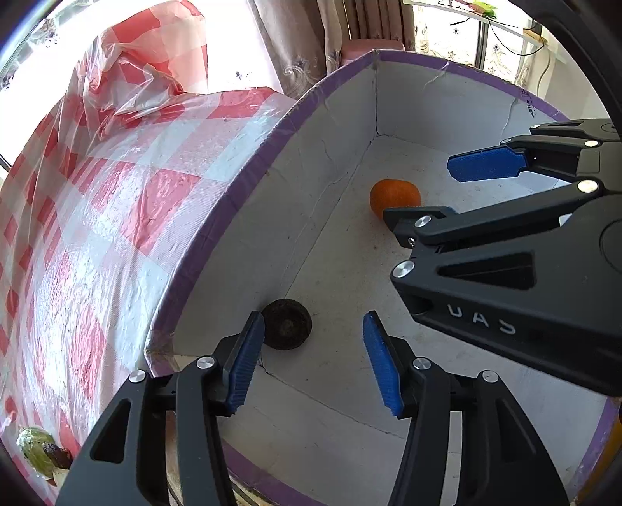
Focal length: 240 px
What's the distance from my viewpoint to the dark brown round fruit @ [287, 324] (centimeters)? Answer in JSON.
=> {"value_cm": 17.2}
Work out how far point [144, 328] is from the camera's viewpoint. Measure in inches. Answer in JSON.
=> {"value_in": 3.7}
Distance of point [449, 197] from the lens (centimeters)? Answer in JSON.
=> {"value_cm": 21.1}
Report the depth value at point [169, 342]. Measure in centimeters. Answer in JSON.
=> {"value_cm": 9.1}
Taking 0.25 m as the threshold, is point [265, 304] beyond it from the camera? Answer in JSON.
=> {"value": false}
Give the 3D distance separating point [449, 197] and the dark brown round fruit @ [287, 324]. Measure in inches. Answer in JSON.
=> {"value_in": 7.7}
